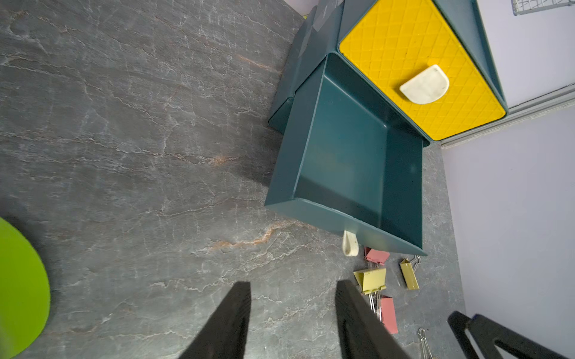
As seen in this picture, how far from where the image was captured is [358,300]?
0.078 metres

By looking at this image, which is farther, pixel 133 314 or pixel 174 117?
pixel 174 117

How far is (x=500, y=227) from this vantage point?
0.559m

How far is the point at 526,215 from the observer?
0.530m

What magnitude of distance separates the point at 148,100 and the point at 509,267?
846 millimetres

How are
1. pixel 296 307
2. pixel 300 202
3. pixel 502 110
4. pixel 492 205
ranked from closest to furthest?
1. pixel 300 202
2. pixel 502 110
3. pixel 296 307
4. pixel 492 205

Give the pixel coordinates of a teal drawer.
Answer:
[351,161]

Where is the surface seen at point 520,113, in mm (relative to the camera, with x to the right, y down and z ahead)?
(677, -173, 593)

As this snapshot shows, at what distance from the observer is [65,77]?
0.200m

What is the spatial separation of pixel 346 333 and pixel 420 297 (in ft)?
1.575

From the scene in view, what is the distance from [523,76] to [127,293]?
0.899 meters

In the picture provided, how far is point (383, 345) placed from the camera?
55mm

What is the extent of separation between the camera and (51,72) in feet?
0.641

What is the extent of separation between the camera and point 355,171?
282mm

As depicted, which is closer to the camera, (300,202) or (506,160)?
(300,202)

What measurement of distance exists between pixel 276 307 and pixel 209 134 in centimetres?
22.8

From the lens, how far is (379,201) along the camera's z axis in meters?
0.297

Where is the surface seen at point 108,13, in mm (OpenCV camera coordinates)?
(-212, -179, 235)
